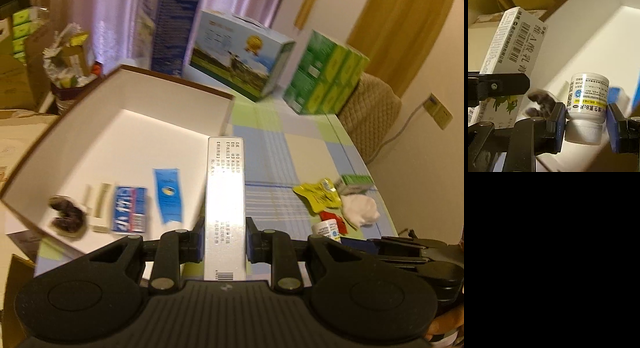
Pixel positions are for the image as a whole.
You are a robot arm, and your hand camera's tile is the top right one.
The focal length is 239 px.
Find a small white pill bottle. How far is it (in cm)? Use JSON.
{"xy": [586, 102], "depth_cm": 13.5}
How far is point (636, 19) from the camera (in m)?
0.48
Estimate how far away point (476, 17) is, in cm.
158.2
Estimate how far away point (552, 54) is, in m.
0.44
